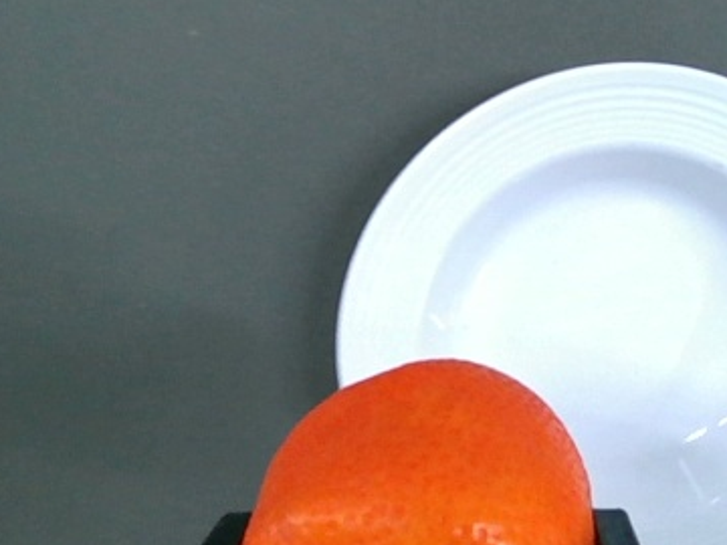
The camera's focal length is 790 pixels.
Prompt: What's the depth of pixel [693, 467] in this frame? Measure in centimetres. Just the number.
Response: 31.6

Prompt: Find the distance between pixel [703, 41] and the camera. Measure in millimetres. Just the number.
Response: 297

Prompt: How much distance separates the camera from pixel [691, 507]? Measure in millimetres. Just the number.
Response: 314

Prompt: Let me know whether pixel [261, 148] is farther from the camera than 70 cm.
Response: no

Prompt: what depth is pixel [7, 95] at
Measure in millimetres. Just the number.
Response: 330

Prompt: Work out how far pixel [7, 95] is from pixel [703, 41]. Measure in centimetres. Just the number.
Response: 27.7

